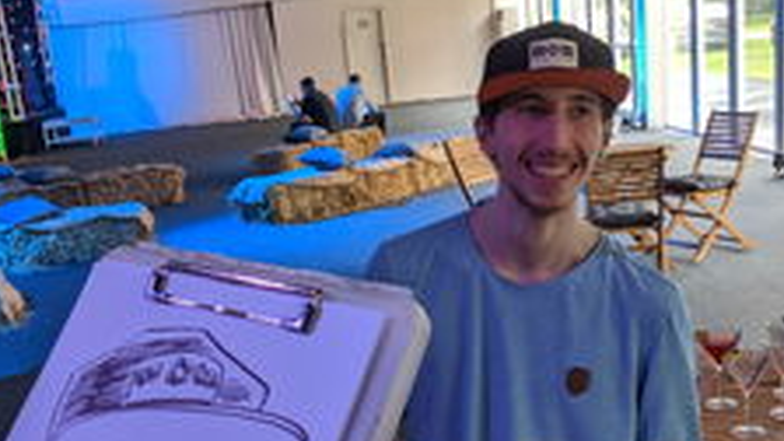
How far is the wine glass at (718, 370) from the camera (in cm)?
270.7
